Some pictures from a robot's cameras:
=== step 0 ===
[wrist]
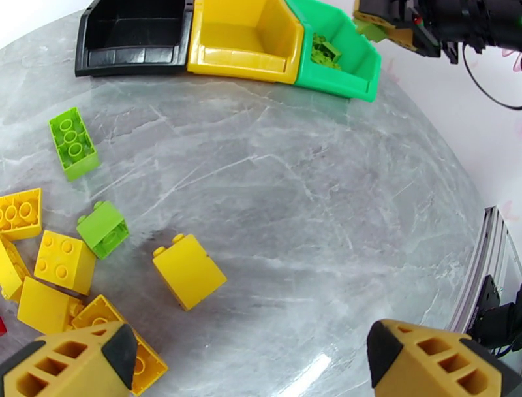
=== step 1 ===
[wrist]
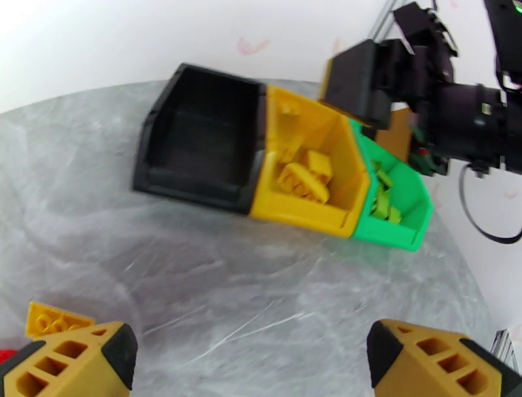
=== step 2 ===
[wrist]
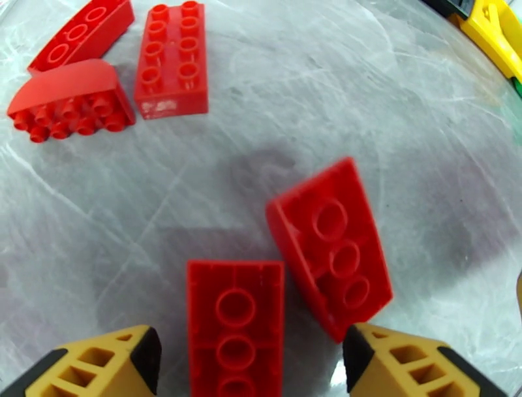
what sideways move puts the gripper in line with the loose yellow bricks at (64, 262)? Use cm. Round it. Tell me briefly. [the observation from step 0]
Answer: Looks like 12 cm left.
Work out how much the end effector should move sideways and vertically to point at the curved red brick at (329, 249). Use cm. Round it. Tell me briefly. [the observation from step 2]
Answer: Roughly 2 cm right and 3 cm up.
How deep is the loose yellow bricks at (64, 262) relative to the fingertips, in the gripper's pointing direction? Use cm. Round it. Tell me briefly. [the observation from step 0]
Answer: 5 cm from the fingertips.
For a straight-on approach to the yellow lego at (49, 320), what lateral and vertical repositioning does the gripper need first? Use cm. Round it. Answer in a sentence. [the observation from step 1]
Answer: The offset is 17 cm left and 7 cm down.
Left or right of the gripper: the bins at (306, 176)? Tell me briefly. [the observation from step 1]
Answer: The bins at (306, 176)? right.
